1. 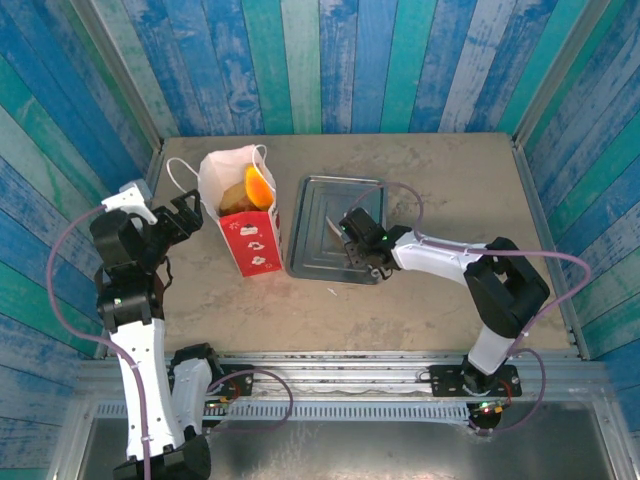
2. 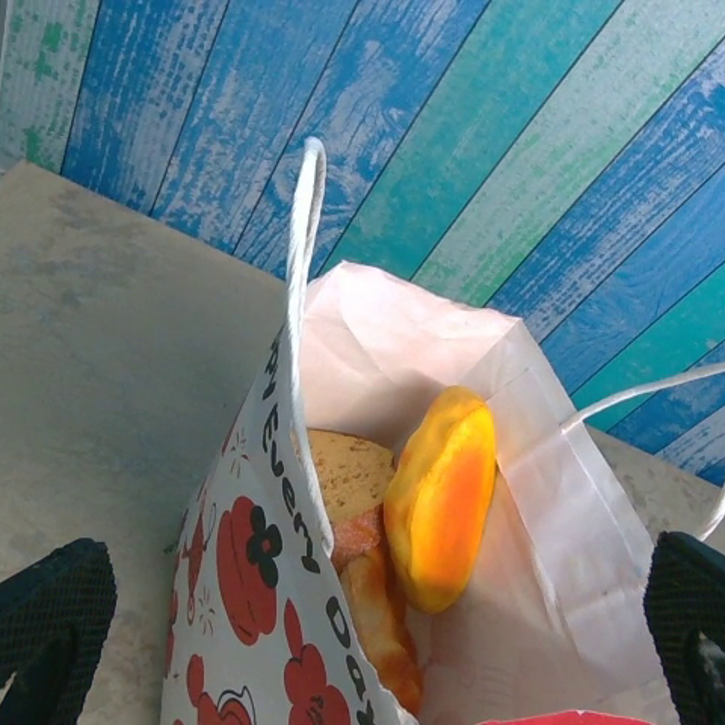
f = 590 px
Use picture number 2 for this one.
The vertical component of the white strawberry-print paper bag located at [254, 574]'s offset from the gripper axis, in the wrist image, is 4.2 inches down.
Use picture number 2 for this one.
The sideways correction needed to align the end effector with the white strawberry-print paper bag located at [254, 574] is 1.9 inches left.
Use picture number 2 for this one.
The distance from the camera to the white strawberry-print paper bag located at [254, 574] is 9.1 inches.
